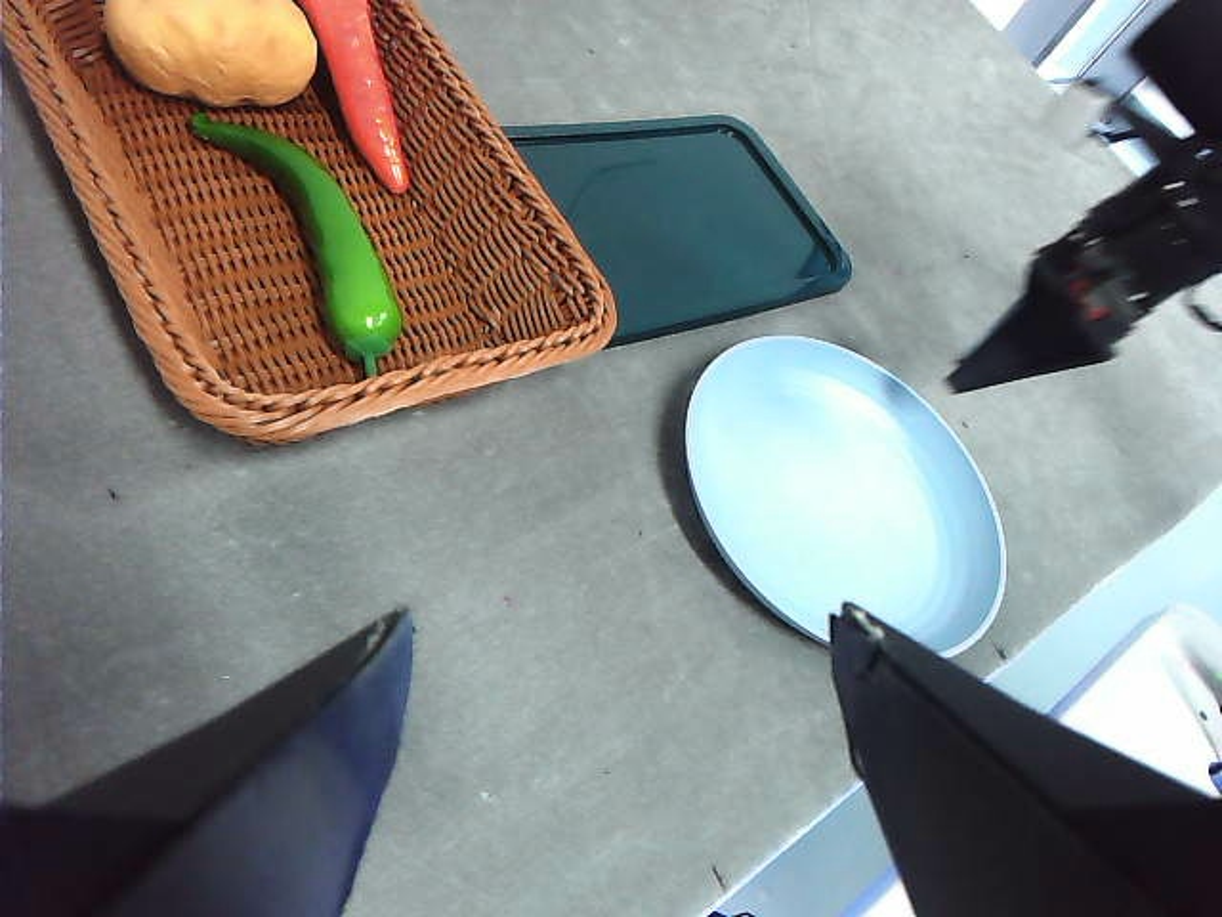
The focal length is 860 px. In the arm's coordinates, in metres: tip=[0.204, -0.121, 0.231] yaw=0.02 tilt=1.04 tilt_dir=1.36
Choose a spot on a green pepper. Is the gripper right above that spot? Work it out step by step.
Green pepper: at (325, 228)
Going straight down, the gripper lands at: (395, 901)
Error right in the picture: about -0.078 m
Error up in the picture: about 0.262 m
Picture right, in the arm's axes = (cos(yaw), sin(yaw)) = (cos(0.02), sin(0.02)) = (1.000, 0.020)
Picture up, in the arm's axes = (-sin(yaw), cos(yaw)) = (-0.020, 1.000)
Move = error right * picture right + error up * picture up = -0.078 * (1.000, 0.020) + 0.262 * (-0.020, 1.000) = (-0.083, 0.260) m
New position = tip + move = (0.204, -0.121) + (-0.083, 0.260) = (0.121, 0.139) m
Length of the move = sqrt((-0.083)^2 + 0.260^2) = 0.273 m
Lined up (within 0.02 m)? 0.273 >= 0.02, so no
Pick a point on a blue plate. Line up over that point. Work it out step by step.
Blue plate: at (841, 486)
Going straight down, the gripper lands at: (395, 901)
Error right in the picture: about 0.218 m
Error up in the picture: about 0.225 m
Picture right, in the arm's axes = (cos(yaw), sin(yaw)) = (cos(0.02), sin(0.02)) = (1.000, 0.020)
Picture up, in the arm's axes = (-sin(yaw), cos(yaw)) = (-0.020, 1.000)
Move = error right * picture right + error up * picture up = 0.218 * (1.000, 0.020) + 0.225 * (-0.020, 1.000) = (0.213, 0.229) m
New position = tip + move = (0.204, -0.121) + (0.213, 0.229) = (0.417, 0.108) m
Length of the move = sqrt(0.213^2 + 0.229^2) = 0.313 m
Lined up to begin with (within 0.02 m)? 0.313 >= 0.02, so no
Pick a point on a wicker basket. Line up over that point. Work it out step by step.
Wicker basket: at (191, 373)
Going straight down, the gripper lands at: (395, 901)
Error right in the picture: about -0.103 m
Error up in the picture: about 0.148 m
Picture right, in the arm's axes = (cos(yaw), sin(yaw)) = (cos(0.02), sin(0.02)) = (1.000, 0.020)
Picture up, in the arm's axes = (-sin(yaw), cos(yaw)) = (-0.020, 1.000)
Move = error right * picture right + error up * picture up = -0.103 * (1.000, 0.020) + 0.148 * (-0.020, 1.000) = (-0.106, 0.146) m
New position = tip + move = (0.204, -0.121) + (-0.106, 0.146) = (0.098, 0.025) m
Length of the move = sqrt((-0.106)^2 + 0.146^2) = 0.180 m
Lined up to begin with (within 0.02 m)? 0.180 >= 0.02, so no
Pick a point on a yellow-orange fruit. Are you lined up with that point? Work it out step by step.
Yellow-orange fruit: at (210, 42)
Going straight down, the gripper lands at: (395, 901)
Error right in the picture: about -0.143 m
Error up in the picture: about 0.332 m
Picture right, in the arm's axes = (cos(yaw), sin(yaw)) = (cos(0.02), sin(0.02)) = (1.000, 0.020)
Picture up, in the arm's axes = (-sin(yaw), cos(yaw)) = (-0.020, 1.000)
Move = error right * picture right + error up * picture up = -0.143 * (1.000, 0.020) + 0.332 * (-0.020, 1.000) = (-0.150, 0.329) m
New position = tip + move = (0.204, -0.121) + (-0.150, 0.329) = (0.054, 0.208) m
Length of the move = sqrt((-0.150)^2 + 0.329^2) = 0.362 m
Lined up (within 0.02 m)? 0.362 >= 0.02, so no
